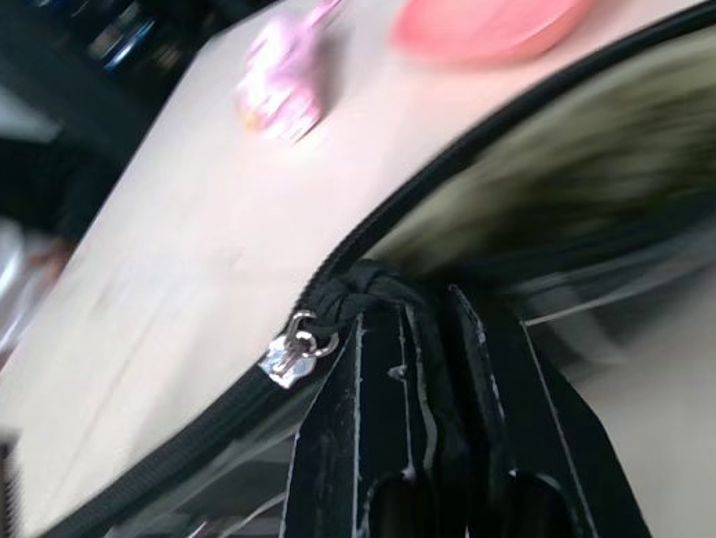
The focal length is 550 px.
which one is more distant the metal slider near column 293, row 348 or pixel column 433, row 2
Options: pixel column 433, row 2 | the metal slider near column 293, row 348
pixel column 433, row 2
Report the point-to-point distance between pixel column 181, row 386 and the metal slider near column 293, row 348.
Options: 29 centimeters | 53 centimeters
29 centimeters
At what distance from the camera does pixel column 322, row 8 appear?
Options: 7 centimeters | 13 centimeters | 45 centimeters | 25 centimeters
45 centimeters
